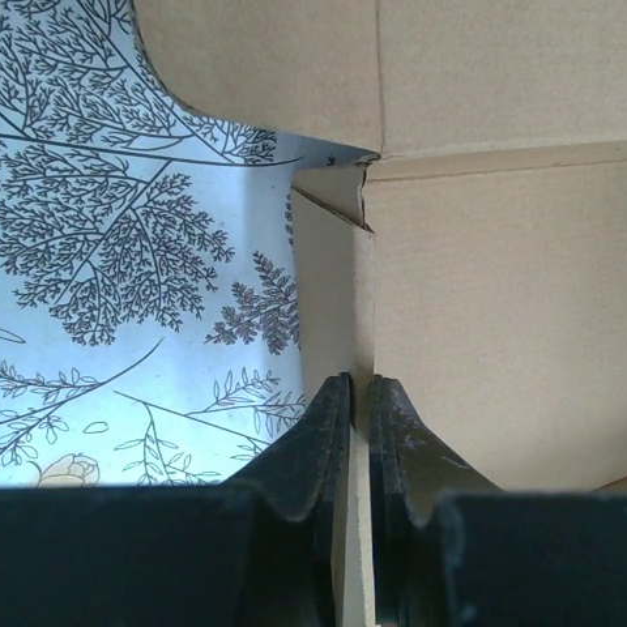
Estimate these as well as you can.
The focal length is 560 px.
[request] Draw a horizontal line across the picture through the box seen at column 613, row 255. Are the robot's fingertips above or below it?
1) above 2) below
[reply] 2) below
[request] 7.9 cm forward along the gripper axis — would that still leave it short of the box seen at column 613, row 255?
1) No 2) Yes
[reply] 2) Yes
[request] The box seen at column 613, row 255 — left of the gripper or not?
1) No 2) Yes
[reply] 1) No
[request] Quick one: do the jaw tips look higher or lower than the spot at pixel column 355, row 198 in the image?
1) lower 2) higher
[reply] 1) lower
